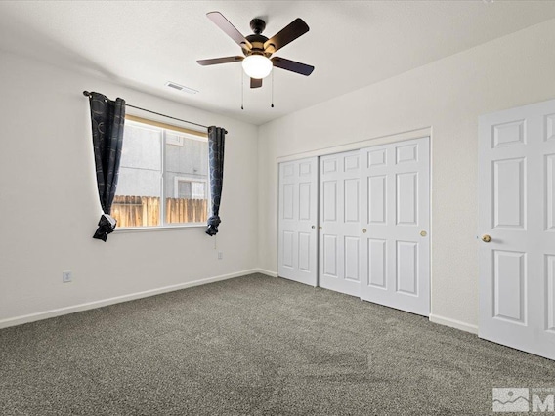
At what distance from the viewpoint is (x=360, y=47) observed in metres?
2.73

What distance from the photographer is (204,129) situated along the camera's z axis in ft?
14.8

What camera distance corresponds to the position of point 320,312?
10.7 ft

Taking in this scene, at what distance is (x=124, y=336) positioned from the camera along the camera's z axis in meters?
2.63

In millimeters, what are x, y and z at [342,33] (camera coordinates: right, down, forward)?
(599, -1603, 2533)

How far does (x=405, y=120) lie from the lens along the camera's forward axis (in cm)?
321

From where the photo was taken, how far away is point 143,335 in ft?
8.70

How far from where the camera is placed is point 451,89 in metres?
2.85

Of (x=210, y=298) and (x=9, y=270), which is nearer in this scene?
(x=9, y=270)

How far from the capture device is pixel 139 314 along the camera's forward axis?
3172 mm

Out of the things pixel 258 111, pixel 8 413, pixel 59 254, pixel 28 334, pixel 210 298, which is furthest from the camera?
pixel 258 111

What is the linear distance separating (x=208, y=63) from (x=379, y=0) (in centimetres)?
148

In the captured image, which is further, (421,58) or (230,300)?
(230,300)

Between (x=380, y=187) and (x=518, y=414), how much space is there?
239cm

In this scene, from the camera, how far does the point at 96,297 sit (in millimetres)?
3412

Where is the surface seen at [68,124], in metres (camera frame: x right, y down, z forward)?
(-2.41, -0.97, 3.24)

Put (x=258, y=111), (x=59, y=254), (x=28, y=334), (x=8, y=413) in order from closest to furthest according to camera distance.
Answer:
(x=8, y=413)
(x=28, y=334)
(x=59, y=254)
(x=258, y=111)

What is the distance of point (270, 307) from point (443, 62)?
3369 millimetres

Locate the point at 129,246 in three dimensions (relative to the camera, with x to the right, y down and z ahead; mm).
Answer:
(-1962, 513, 3695)

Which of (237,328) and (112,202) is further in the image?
(112,202)

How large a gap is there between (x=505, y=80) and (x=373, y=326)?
2.67m

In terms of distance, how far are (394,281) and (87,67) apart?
4.37 metres

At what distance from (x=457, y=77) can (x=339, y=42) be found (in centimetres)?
129
